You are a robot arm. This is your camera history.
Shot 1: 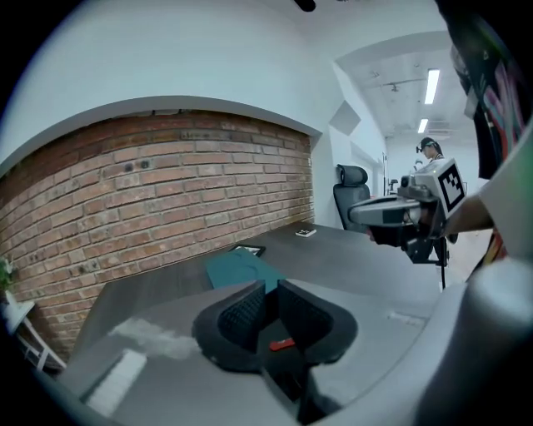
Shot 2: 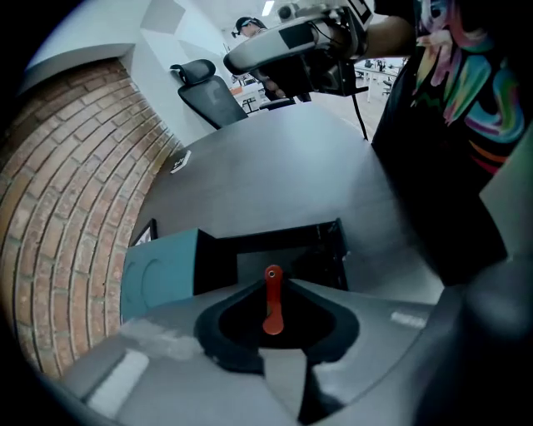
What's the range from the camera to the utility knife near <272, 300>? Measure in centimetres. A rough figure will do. Roughly 10 cm
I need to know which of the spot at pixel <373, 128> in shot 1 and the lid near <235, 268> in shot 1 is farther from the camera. The spot at pixel <373, 128> in shot 1
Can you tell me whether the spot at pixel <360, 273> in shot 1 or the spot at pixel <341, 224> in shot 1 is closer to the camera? The spot at pixel <360, 273> in shot 1
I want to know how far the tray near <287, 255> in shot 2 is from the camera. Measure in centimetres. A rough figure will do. Roughly 18 cm
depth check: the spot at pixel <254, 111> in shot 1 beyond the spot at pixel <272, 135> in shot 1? No
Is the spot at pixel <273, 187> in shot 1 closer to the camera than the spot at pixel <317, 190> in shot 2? No
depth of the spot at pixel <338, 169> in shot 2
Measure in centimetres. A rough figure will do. Roughly 22 cm
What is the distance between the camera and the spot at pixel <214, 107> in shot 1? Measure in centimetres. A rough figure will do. Roughly 43 cm
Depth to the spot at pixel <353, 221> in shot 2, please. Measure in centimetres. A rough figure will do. Roughly 17 cm
